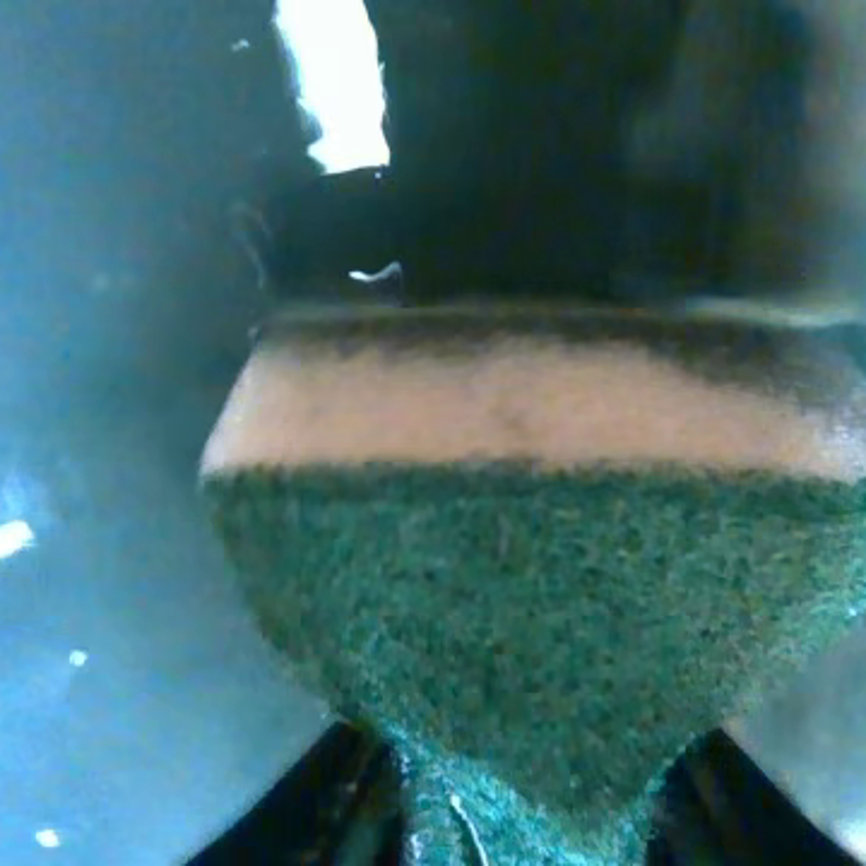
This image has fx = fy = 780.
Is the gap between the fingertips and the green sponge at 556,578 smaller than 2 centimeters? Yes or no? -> no
